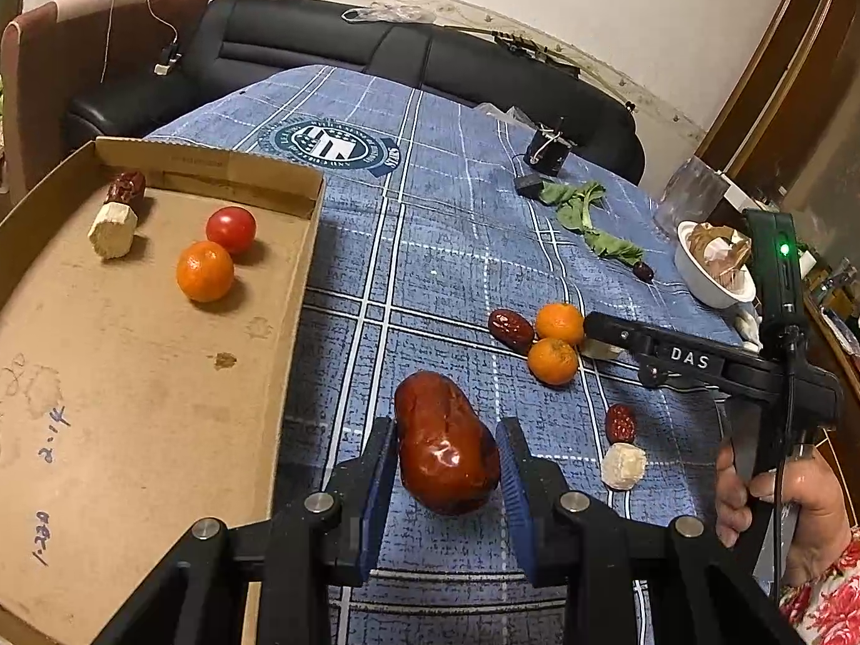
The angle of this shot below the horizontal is 44°.
